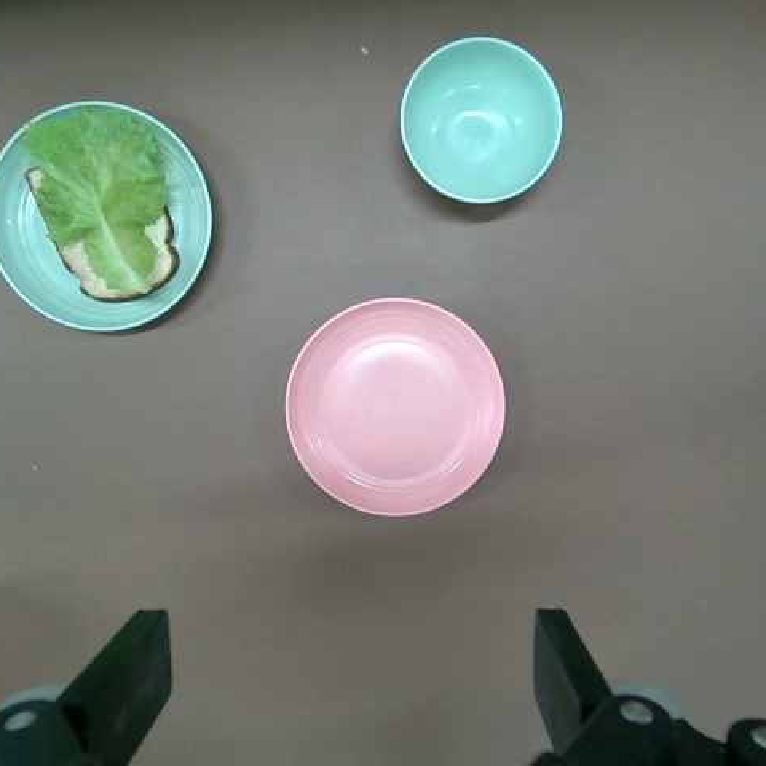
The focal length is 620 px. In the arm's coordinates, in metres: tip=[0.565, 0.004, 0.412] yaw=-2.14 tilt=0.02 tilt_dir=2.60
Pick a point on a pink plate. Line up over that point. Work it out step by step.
Pink plate: at (396, 406)
Going straight down, the gripper lands at: (382, 408)
Offset right in the picture ≈ 0.013 m
Offset up in the picture ≈ 0.001 m
Picture right, in the arm's axes = (cos(yaw), sin(yaw)) = (cos(-2.14), sin(-2.14)) = (-0.539, -0.842)
Picture up, in the arm's axes = (-sin(yaw), cos(yaw)) = (0.842, -0.539)
Move = offset right · picture right + offset up · picture up = 0.013 · (-0.539, -0.842) + 0.001 · (0.842, -0.539) = (-0.006, -0.011) m
New position = tip + move = (0.565, 0.004) + (-0.006, -0.011) = (0.559, -0.007) m
Distance to move = √((-0.006)² + (-0.011)²) = 0.013 m
Lined up to begin with (within 0.02 m)? 0.013 < 0.02, so yes
